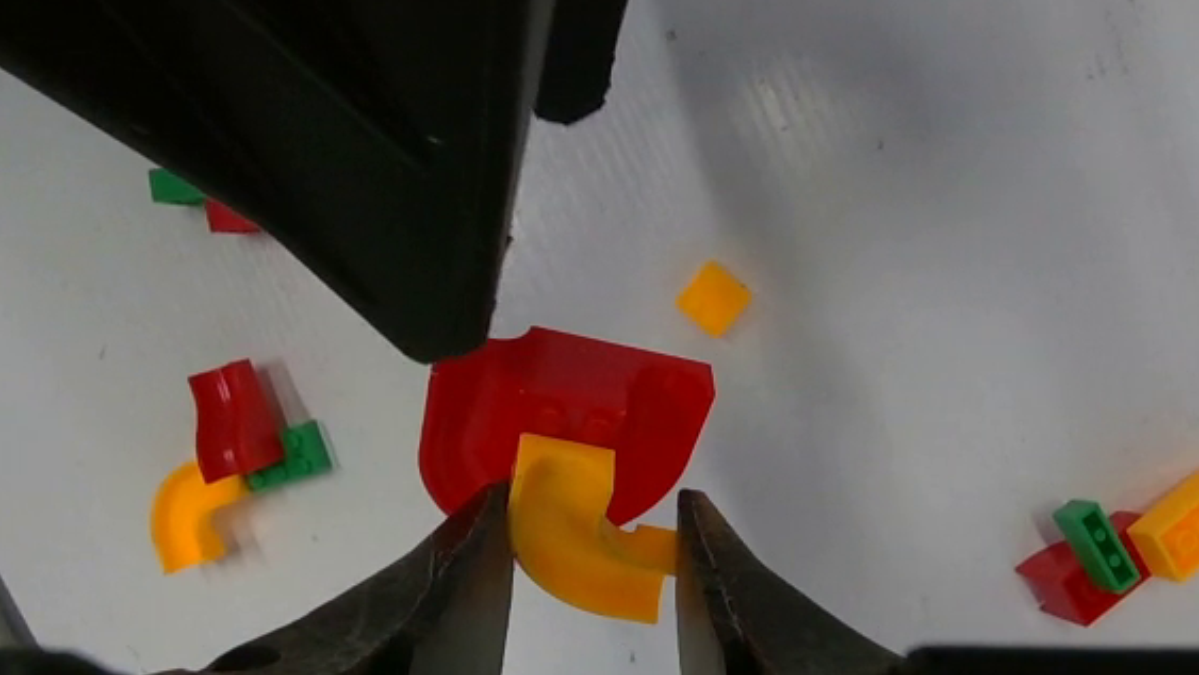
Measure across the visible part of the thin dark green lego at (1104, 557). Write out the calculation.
Actual span ≈ 2.8 cm
Endpoints: (1071, 503), (1124, 590)
Apparent span = √((1124 - 1071)² + (590 - 503)²) = 102 px
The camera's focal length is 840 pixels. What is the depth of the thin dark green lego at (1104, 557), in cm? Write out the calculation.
Depth = focal length × actual span / apparent span = 840 × 2.8 / 102 = 23.1 cm
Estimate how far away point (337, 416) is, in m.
0.262
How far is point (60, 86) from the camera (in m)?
0.080
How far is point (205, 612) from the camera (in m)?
0.280
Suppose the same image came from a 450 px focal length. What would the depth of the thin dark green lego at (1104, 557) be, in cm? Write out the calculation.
Depth = focal length × actual span / apparent span = 450 × 2.8 / 102 = 12.4 cm
